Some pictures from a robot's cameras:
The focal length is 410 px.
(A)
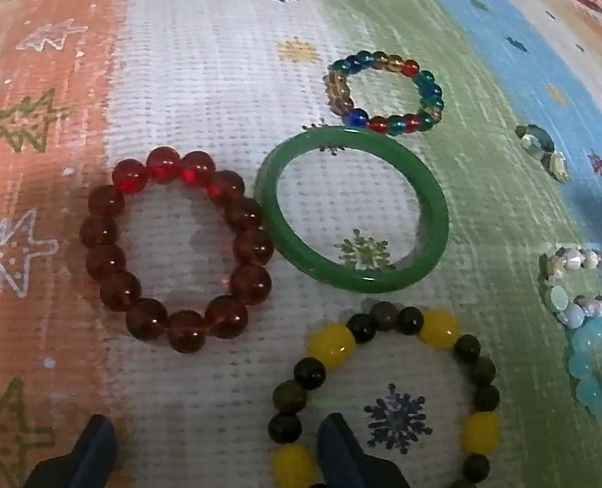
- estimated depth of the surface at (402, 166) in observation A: 17cm
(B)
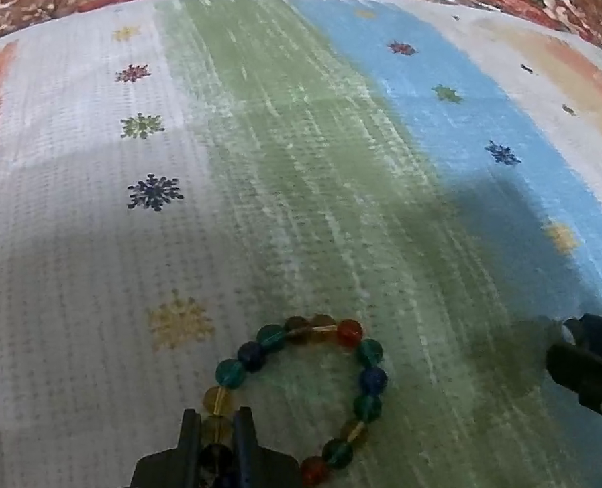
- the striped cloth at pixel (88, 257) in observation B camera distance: 14cm
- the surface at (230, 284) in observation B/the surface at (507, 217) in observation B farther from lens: the surface at (507, 217) in observation B
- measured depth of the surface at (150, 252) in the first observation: 13cm
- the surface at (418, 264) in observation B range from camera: 16cm
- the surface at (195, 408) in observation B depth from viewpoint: 12cm
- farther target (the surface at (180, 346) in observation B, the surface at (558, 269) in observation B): the surface at (558, 269) in observation B
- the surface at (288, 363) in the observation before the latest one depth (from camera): 12cm
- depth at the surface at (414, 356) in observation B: 14cm
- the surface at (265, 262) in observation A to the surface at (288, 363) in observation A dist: 3cm
